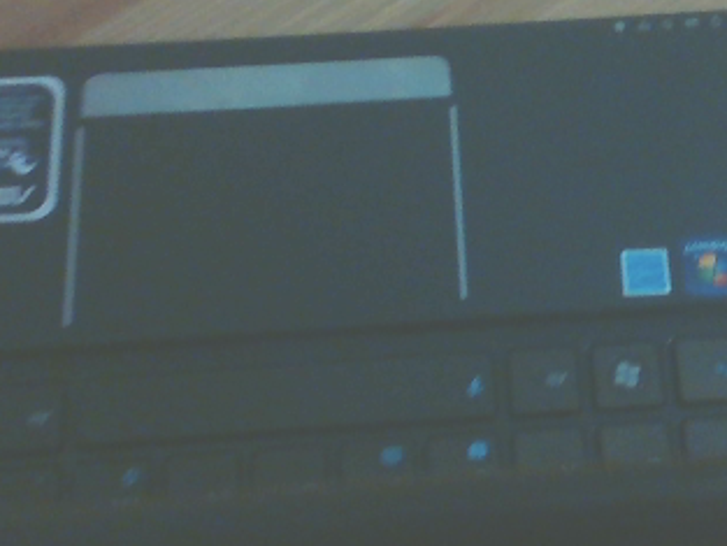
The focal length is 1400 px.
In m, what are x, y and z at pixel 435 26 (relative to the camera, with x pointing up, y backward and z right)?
(0.060, -0.338, 0.017)

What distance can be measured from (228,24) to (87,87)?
37 millimetres

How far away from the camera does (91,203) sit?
1.042 feet

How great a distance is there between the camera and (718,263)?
12.06 inches

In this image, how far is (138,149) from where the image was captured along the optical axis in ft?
1.055

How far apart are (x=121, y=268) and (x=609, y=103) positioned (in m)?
0.116

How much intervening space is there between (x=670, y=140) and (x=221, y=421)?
0.118 metres

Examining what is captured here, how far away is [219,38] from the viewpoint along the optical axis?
33.8 centimetres

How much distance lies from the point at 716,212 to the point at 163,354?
4.94 inches

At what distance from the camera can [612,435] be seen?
11.59 inches

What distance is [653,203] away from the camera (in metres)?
0.312

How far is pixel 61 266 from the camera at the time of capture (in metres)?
0.313

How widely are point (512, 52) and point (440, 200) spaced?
42mm

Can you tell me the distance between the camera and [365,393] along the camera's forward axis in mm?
301

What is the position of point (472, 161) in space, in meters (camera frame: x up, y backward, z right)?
(0.025, -0.318, 0.025)

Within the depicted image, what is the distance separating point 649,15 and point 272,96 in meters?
0.092

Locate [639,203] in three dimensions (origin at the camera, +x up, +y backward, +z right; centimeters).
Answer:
(1.6, -31.2, 6.2)

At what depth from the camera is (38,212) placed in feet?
1.041
